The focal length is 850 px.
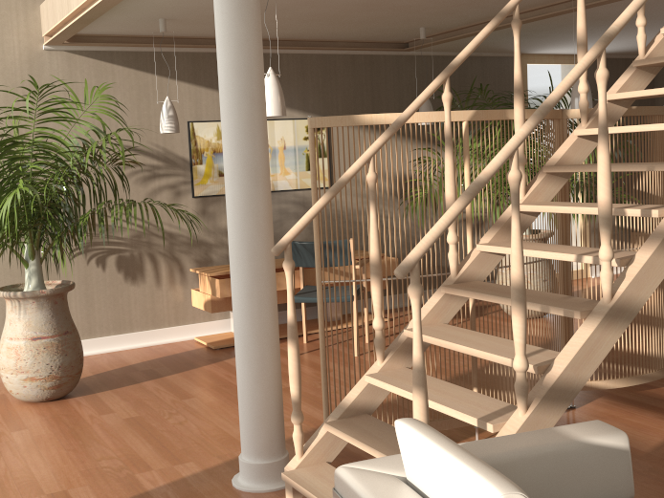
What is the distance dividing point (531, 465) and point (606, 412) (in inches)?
92.4

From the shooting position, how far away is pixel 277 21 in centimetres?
627

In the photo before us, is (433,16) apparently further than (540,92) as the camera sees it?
No

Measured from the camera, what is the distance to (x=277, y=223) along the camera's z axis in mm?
7419

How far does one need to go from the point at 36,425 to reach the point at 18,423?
138mm

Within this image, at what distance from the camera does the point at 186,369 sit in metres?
6.06

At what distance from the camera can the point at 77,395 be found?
18.1 feet

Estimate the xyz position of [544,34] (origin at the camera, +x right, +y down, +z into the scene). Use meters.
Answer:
(1.82, -1.83, 7.21)

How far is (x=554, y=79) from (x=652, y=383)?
456 centimetres

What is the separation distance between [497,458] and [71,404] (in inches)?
140

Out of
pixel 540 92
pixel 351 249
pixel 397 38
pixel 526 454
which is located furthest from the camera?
pixel 540 92

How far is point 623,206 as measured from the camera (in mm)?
3498

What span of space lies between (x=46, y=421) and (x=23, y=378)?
40 centimetres

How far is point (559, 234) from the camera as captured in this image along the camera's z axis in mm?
4565

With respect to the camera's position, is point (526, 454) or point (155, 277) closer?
point (526, 454)

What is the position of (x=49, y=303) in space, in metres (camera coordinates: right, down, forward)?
(-1.76, 0.34, 5.30)

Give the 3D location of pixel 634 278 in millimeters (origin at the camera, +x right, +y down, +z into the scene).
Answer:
(1113, 109, 3122)

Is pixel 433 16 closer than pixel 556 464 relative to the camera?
No

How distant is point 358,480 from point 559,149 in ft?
8.02

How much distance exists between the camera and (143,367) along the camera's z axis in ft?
20.3

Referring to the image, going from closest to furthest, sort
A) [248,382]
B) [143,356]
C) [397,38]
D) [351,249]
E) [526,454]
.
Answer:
[526,454] < [248,382] < [351,249] < [143,356] < [397,38]

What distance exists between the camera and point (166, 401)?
17.2ft

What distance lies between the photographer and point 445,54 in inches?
320
